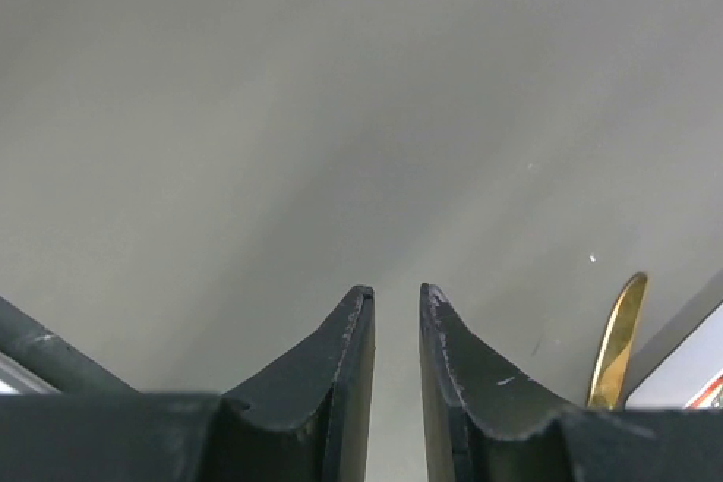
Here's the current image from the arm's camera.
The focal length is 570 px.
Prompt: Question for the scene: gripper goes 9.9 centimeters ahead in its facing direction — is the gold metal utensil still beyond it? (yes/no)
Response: no

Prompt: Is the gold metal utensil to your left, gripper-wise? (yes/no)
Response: no

